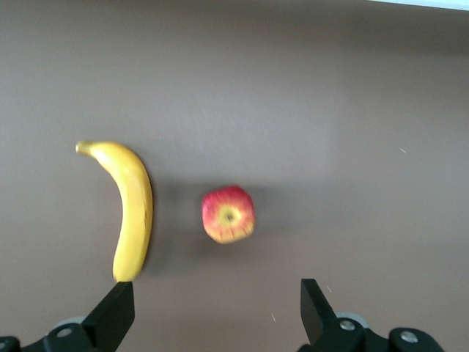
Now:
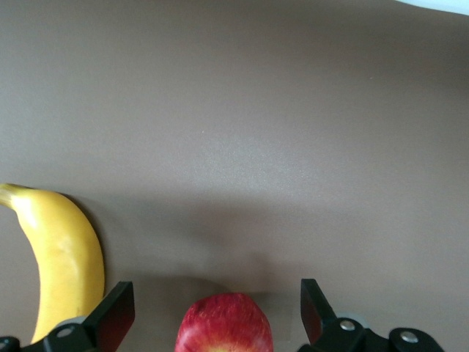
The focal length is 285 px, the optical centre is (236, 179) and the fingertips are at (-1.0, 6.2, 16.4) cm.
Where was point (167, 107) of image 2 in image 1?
[173, 82]
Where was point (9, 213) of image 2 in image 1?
[87, 159]
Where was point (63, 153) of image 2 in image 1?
[113, 118]
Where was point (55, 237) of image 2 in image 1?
[123, 166]
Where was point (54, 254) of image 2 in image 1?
[125, 175]
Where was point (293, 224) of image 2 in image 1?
[259, 144]
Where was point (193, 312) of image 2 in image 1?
[209, 194]
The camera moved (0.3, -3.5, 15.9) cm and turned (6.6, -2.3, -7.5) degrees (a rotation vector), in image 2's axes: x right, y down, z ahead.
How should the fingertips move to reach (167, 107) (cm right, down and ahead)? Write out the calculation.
Same point in image 1: (173, 82)
Lens distortion: small
Without the rotation = (173, 82) rotated by (-6.6, 2.3, 7.5) degrees = (197, 112)
Shift in x = 197 − 167 = 30 px
Pixels from centre = 197 − 236 = -39 px
Depth = (focal length × move right − pixels from centre × move ahead) / shift = (285 × 0.3 − (-39) × 15.9) / 30 = (85.5 − (-620.1)) / 30 = 705.6 / 30 = 23.5 cm
Right of the camera = (x − centre x) × depth / focal length = (167 − 236) × 23.5 / 285 = -5.7 cm
Down from the camera = (y − centre y) × depth / focal length = (107 − 179) × 23.5 / 285 = -5.9 cm
From the fingertips = (right, down, depth) − fingertips = (-5.7, -5.9, 23.5) − (-1.0, 6.2, 16.4) = (-4.7, -12.1, 7.1) cm
Between the fingers? no
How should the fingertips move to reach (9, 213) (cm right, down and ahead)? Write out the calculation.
Same point in image 1: (87, 159)
Lens distortion: small
Without the rotation = (87, 159) rotated by (-6.6, 2.3, 7.5) degrees = (104, 174)
Shift in x = 104 − 9 = 95 px
Pixels from centre = 104 − 236 = -132 px
Depth = (focal length × move right − pixels from centre × move ahead) / shift = (285 × 0.3 − (-132) × 15.9) / 95 = (85.5 − (-2098.8)) / 95 = 2184.3 / 95 = 23.0 cm
Right of the camera ≈ -18.5 cm
Down from the camera ≈ 2.8 cm
From the fingertips = (right, down, depth) − fingertips = (-18.5, 2.8, 23.0) − (-1.0, 6.2, 16.4) = (-17.5, -3.4, 6.6) cm
Between the fingers? no
